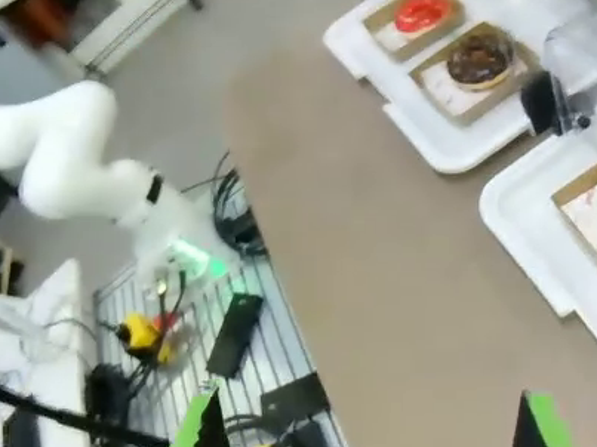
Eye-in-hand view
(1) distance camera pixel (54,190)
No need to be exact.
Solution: 77 cm.
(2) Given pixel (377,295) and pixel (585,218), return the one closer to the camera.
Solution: Pixel (585,218).
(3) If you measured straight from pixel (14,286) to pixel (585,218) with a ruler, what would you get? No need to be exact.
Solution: 360 cm.
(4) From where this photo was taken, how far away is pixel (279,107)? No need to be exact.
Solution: 91 cm.
